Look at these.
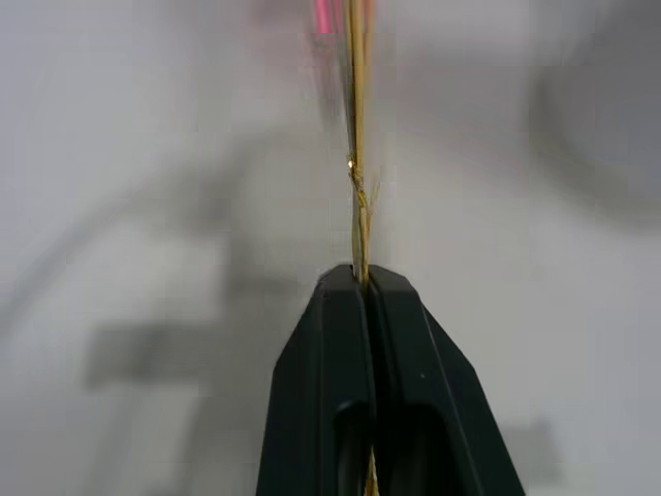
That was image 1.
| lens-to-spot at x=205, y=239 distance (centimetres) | 14 |
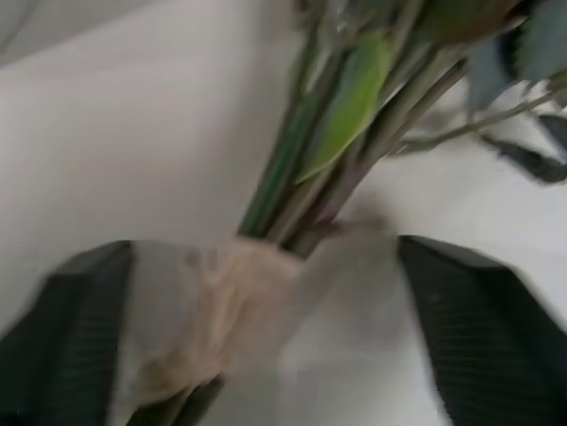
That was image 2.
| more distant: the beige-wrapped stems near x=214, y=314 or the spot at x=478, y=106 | spot at x=478, y=106 |
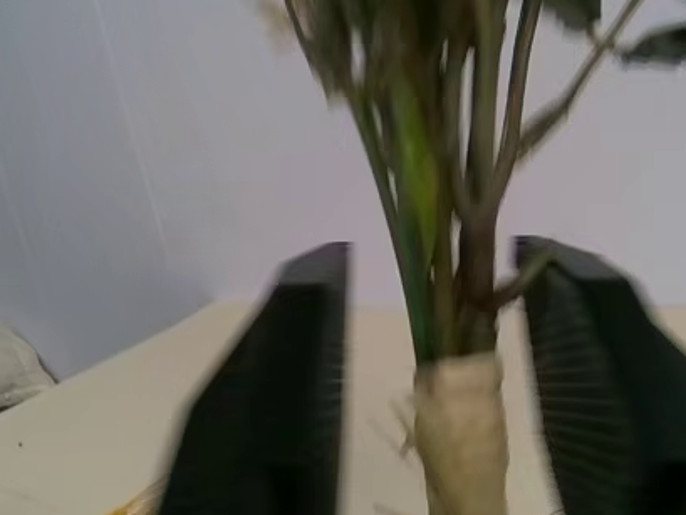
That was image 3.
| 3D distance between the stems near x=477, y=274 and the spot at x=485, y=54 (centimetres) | 3 |
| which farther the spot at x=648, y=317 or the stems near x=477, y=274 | stems near x=477, y=274 |
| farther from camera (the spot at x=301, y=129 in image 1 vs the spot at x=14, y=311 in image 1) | spot at x=301, y=129 in image 1 |
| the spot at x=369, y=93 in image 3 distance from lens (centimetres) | 9 |
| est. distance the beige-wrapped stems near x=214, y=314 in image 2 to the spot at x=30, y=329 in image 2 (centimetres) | 3 |
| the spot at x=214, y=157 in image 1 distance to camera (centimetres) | 15 |
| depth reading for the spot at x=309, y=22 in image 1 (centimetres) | 17 |
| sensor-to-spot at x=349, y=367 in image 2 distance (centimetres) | 11 |
